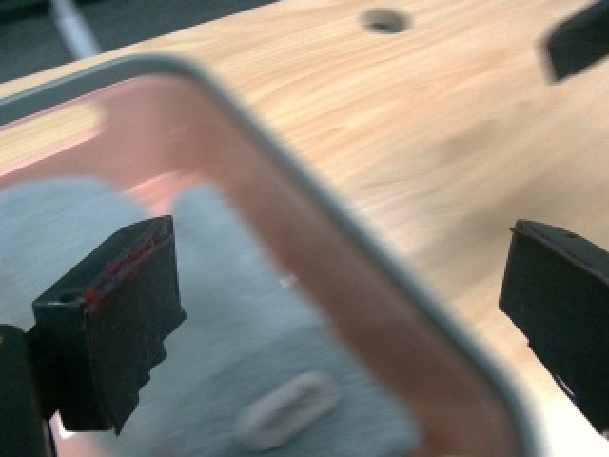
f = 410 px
Query: From the camera's viewpoint, is the cloth at x=263, y=334 closer in than the point at x=115, y=79? Write 1 for yes and 0 for no.
Result: 1
Query: Say which is nearer to the lens: the point at x=436, y=320 or the point at x=569, y=294.
Result: the point at x=569, y=294
Query: How far is the point at x=35, y=18 from me, looking through this camera (centimeters)?
Result: 140.2 cm
Query: Distance, the cloth at x=263, y=334 to the point at x=2, y=235 (centimeters)?
Result: 15.7 cm
Query: Quick sanity check: the point at x=221, y=305 more than 8.6 cm out from the camera? Write 1 for yes and 0 for no.
Result: 1
Query: Where along the depth axis is the point at x=240, y=362, counting from the camera (centimeters)?
Result: 16.0 cm
Query: Distance of the point at x=2, y=235 from the lens (centimeters)?
Result: 21.8 cm
